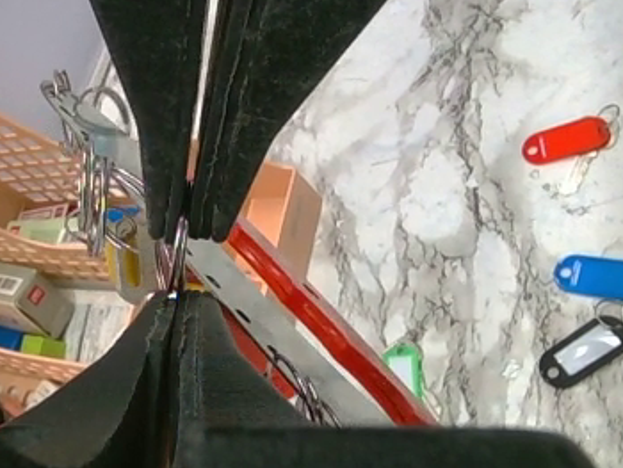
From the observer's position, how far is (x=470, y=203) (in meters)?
0.45

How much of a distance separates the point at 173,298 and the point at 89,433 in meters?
0.06

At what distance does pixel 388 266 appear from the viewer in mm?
459

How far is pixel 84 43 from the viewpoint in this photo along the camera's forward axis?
0.73 m

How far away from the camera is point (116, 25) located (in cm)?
9.7

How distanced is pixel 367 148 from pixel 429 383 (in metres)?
0.18

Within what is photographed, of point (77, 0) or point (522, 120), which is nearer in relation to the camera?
point (522, 120)

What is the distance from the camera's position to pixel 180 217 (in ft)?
0.43

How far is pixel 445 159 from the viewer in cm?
47.4

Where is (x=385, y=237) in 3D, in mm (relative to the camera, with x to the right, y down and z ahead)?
(47, 2, 470)

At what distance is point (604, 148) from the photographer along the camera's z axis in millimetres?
429

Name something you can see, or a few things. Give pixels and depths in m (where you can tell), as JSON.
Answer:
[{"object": "red key", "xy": [566, 139], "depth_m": 0.436}, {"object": "black key", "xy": [581, 351], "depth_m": 0.381}, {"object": "blue key", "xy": [602, 276], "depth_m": 0.391}, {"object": "small wire ring", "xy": [169, 258]}]

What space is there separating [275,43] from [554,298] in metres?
0.34

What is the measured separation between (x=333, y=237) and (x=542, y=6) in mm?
211

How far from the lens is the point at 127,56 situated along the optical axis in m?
0.10

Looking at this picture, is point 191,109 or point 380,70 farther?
point 380,70

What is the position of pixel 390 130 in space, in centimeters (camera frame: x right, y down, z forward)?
(5.5, -7.3, 50.6)

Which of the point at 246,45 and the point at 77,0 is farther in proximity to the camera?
the point at 77,0
